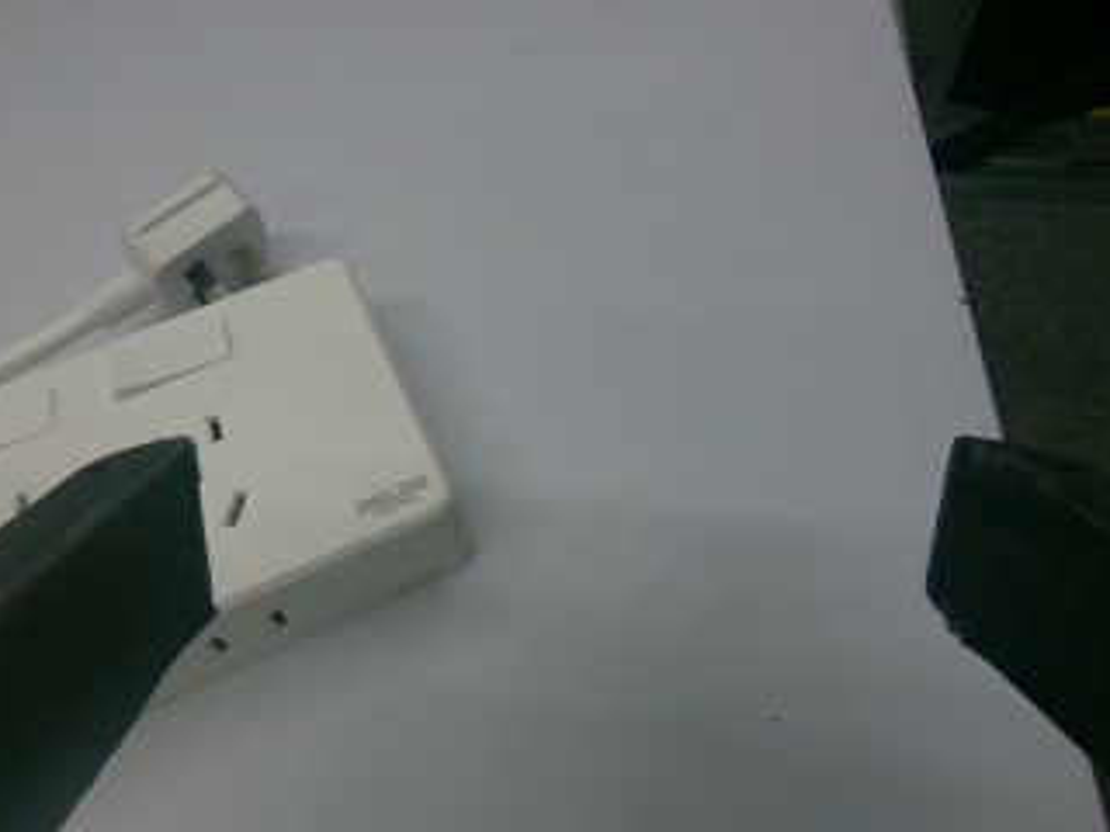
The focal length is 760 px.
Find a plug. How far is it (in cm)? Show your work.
Location: (192, 240)
Edges: (149, 279), (255, 212)
Span in the image = √((255 - 149)² + (279 - 212)²) = 125 px
Physical span ≈ 3.5 cm
Depth = focal length · physical span / span in the image = 760 · 3.5 / 125 = 21.3 cm
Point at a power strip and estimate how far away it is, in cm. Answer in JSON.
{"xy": [258, 376], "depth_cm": 17.9}
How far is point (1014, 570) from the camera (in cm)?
7.8
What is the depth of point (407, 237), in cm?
24.6
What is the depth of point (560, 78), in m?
0.290
